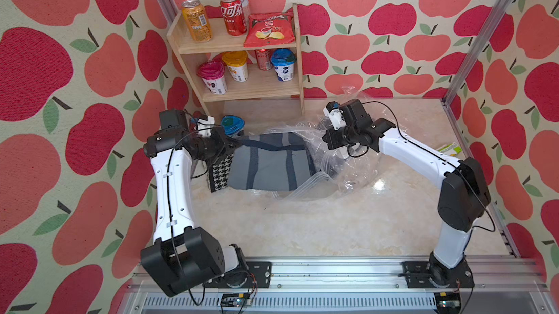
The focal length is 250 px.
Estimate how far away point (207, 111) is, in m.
0.989
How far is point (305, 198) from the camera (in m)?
0.791
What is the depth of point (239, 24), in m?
0.798
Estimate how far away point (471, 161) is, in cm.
50.4
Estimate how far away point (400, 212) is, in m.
0.890
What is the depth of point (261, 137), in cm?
80.7
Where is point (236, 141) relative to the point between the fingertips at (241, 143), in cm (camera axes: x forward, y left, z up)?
-1.6, 0.8, 0.5
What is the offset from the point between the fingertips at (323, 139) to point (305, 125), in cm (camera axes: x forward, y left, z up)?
1.4, 6.1, 5.0
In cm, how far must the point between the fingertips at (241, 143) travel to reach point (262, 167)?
10.1
